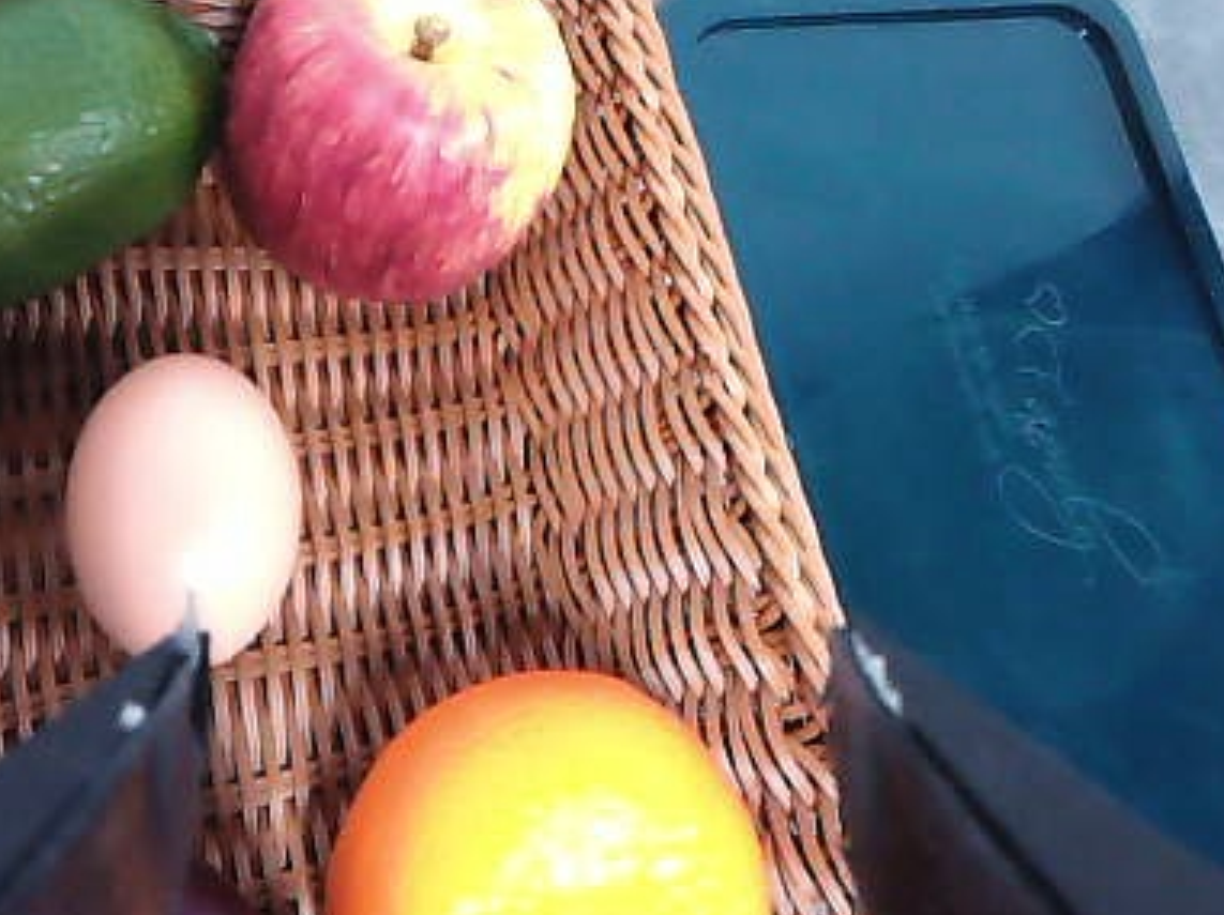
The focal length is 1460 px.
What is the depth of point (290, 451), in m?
0.29
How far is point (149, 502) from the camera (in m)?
0.27
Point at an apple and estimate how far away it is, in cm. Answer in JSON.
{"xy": [403, 88], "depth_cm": 27.6}
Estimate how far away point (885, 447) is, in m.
0.37
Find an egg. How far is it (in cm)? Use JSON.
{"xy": [181, 499], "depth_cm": 26.6}
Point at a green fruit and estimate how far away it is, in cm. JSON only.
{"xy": [36, 130], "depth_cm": 26.7}
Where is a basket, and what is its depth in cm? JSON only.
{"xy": [544, 457], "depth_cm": 32.9}
